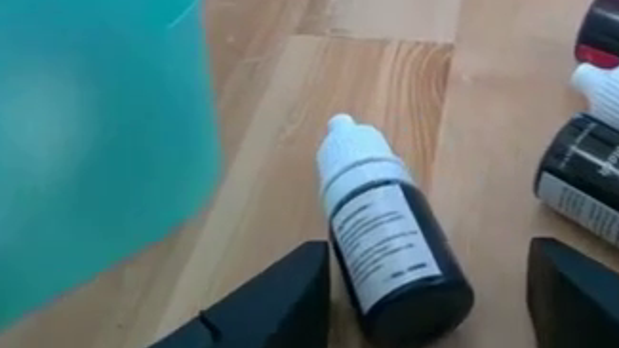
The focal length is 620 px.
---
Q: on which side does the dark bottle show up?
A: Right
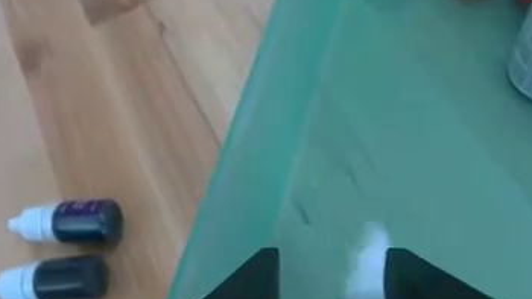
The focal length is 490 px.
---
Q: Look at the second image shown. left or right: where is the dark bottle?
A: Left
